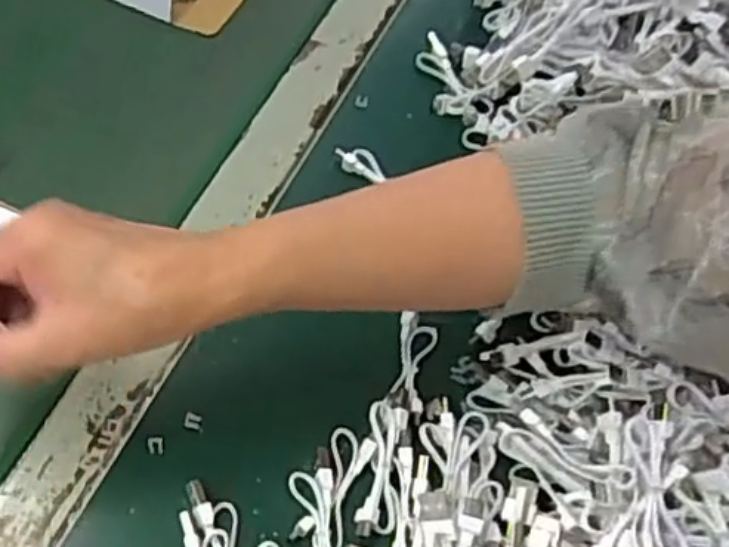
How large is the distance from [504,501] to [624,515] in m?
0.050

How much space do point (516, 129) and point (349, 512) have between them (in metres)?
0.265

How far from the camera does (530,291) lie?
16.18 inches

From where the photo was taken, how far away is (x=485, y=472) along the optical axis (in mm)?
428

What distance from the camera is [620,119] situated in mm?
387

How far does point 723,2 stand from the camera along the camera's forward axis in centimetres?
56.2

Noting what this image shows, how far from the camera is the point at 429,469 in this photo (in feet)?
1.413

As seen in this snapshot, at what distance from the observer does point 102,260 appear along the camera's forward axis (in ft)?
1.050

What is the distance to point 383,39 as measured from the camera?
60.8 centimetres

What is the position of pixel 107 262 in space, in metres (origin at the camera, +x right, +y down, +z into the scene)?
(-0.102, -0.005, 0.320)

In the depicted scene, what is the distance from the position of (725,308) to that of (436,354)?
15.9 cm

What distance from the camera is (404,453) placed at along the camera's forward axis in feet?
1.401

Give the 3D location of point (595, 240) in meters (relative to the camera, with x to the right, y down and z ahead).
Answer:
(0.090, -0.013, 0.382)

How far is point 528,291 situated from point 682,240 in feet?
0.225

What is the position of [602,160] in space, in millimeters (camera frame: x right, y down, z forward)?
(93, -46, 383)

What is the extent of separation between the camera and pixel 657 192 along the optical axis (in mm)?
374

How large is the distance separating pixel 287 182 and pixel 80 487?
0.231 meters
